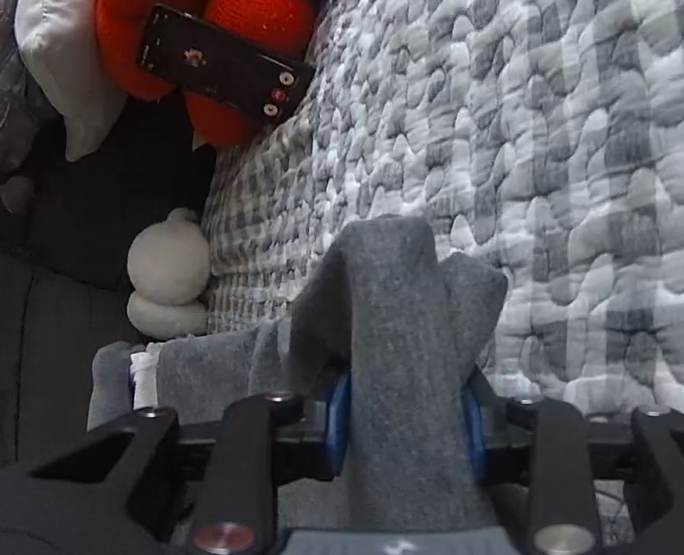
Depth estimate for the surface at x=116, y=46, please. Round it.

around 20 in

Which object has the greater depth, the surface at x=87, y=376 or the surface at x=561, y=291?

the surface at x=87, y=376

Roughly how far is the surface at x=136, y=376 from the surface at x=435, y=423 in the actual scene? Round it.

around 20 in

